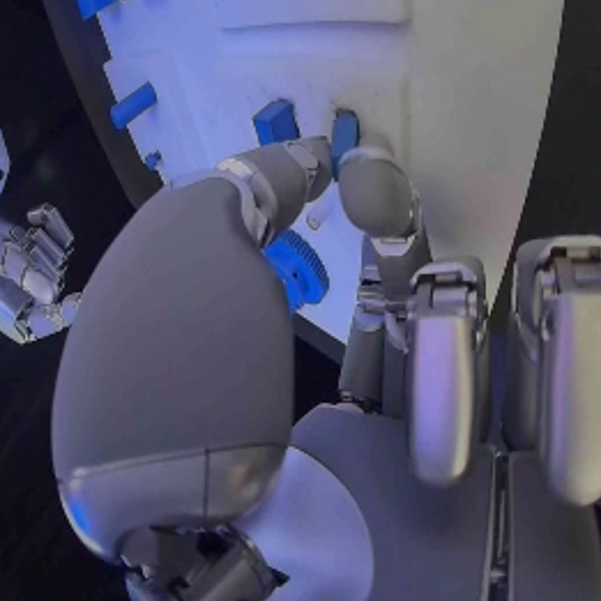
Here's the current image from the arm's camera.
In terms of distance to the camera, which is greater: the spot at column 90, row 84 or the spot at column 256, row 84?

The spot at column 90, row 84.

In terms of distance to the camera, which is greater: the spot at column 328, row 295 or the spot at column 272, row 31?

The spot at column 328, row 295.

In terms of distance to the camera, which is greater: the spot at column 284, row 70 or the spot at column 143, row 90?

The spot at column 143, row 90.

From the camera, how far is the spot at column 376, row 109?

Around 11.4 cm.

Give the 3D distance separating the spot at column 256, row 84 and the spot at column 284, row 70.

Around 2.4 cm.

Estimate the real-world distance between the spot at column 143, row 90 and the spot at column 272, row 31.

Around 13.6 cm.

